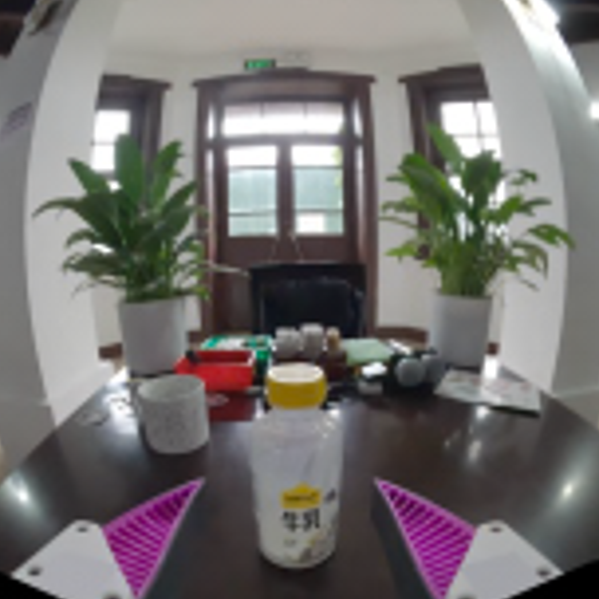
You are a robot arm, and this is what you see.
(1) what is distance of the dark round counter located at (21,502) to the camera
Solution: approx. 0.241 m
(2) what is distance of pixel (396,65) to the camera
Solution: approx. 3.139 m
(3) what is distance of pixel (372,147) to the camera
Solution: approx. 3.348 m
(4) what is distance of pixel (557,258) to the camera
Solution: approx. 1.073 m
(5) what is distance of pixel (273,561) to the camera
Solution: approx. 0.218 m
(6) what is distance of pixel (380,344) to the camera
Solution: approx. 0.750 m
